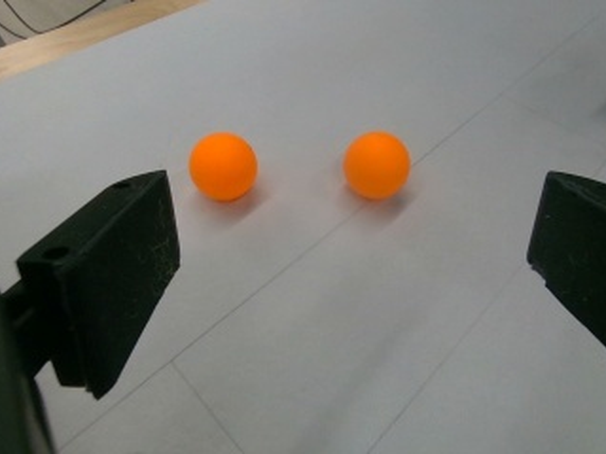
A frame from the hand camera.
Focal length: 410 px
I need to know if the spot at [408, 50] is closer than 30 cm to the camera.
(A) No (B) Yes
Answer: (A)
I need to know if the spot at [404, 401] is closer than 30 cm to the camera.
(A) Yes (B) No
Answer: (A)
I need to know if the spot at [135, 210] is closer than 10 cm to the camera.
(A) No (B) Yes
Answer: (B)
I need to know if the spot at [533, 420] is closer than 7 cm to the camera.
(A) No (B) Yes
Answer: (A)
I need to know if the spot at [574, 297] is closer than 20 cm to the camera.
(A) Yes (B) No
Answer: (A)
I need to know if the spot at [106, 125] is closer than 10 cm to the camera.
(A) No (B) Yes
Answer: (A)
